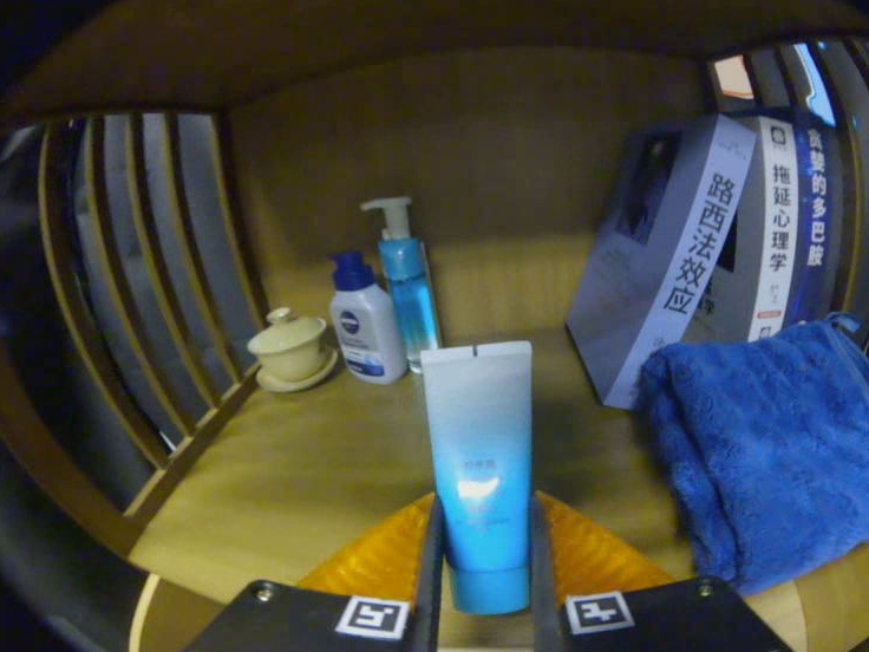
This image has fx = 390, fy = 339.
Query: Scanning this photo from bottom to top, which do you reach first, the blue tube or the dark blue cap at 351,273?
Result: The blue tube
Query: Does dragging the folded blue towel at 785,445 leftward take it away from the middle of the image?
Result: No
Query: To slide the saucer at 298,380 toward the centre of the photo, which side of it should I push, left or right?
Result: Left
